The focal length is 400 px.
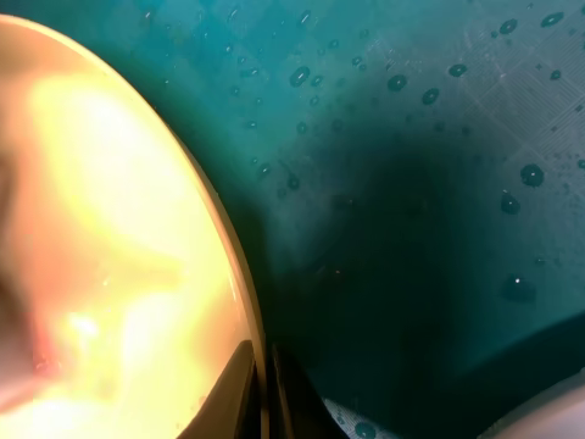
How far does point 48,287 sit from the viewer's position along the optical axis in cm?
12.0

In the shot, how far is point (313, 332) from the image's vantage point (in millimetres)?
96

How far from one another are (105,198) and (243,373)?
0.068 meters

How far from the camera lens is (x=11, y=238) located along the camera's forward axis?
0.123 meters

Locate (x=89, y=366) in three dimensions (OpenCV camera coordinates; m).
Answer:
(-0.062, 0.045, 0.117)

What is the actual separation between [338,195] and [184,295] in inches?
1.93

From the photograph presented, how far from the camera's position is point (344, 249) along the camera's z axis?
0.304 feet

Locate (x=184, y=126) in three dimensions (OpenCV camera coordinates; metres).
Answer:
(-0.029, -0.025, 0.103)

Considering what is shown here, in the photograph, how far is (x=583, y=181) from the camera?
0.078 meters

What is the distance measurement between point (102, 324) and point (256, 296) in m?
0.051

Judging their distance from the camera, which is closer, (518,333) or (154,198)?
(518,333)

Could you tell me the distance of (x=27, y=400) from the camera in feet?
0.408

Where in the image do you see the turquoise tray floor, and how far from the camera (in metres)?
[427, 145], 0.086 metres

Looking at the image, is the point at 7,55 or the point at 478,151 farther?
the point at 7,55

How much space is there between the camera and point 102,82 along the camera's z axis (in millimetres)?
106

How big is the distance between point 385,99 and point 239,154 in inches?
1.45

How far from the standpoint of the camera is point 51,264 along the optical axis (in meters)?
0.119
